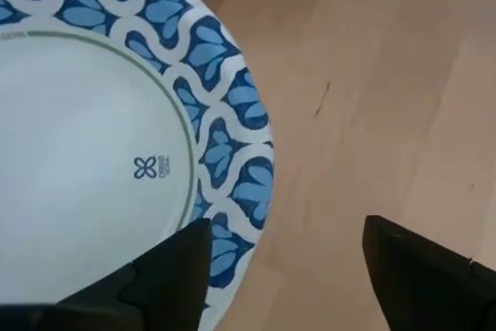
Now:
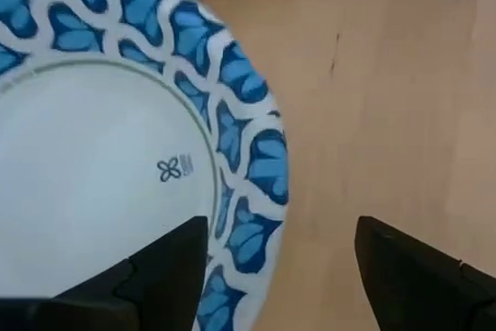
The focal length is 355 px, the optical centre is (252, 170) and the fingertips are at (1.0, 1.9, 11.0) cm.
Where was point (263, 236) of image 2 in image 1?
[236, 255]
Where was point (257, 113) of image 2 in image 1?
[254, 139]
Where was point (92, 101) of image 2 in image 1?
[80, 79]
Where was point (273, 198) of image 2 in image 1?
[252, 221]
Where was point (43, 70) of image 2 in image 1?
[37, 34]
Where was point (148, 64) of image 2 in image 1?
[150, 61]
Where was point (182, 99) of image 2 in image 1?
[176, 104]
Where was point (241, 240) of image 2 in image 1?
[214, 254]
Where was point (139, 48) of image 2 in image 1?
[147, 44]
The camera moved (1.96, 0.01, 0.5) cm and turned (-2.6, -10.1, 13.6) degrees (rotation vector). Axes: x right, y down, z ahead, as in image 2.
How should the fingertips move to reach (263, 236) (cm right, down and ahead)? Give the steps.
Same point in image 1: (236, 255)
Lens distortion: small
With the camera's turn undone = (236, 255) rotated by (2.6, 10.1, -13.6) degrees = (317, 233)
Disparity in x = 317 − 263 = 54 px
Pixels from centre = 317 − 252 = 65 px
Depth = (focal length × move right − pixels from centre × move ahead) / disparity = (355 × 1.96 − 65 × 0.5) / 54 = (695.8 − 32.5) / 54 = 663.3 / 54 = 12.3 cm
Right of the camera = (x − centre x) × depth / focal length = (263 − 252) × 12.3 / 355 = 0.4 cm
Down from the camera = (y − centre y) × depth / focal length = (236 − 170) × 12.3 / 355 = 2.3 cm
From the fingertips = (right, down, depth) − fingertips = (0.4, 2.3, 12.3) − (1.0, 1.9, 11.0) = (-0.6, 0.4, 1.3) cm
Would the fingertips close on that exact spot? maybe
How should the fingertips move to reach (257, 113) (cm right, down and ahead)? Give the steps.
Same point in image 1: (254, 139)
Lens distortion: small
With the camera's turn undone = (254, 139) rotated by (2.6, 10.1, -13.6) degrees = (307, 115)
Disparity in x = 307 − 257 = 50 px
Pixels from centre = 307 − 252 = 55 px
Depth = (focal length × move right − pixels from centre × move ahead) / disparity = (355 × 1.96 − 55 × 0.5) / 50 = (695.8 − 27.5) / 50 = 668.3 / 50 = 13.4 cm
Right of the camera = (x − centre x) × depth / focal length = (257 − 252) × 13.4 / 355 = 0.2 cm
Down from the camera = (y − centre y) × depth / focal length = (113 − 170) × 13.4 / 355 = -2.2 cm
From the fingertips = (right, down, depth) − fingertips = (0.2, -2.2, 13.4) − (1.0, 1.9, 11.0) = (-0.8, -4.1, 2.4) cm
Would the fingertips close on that exact spot? no
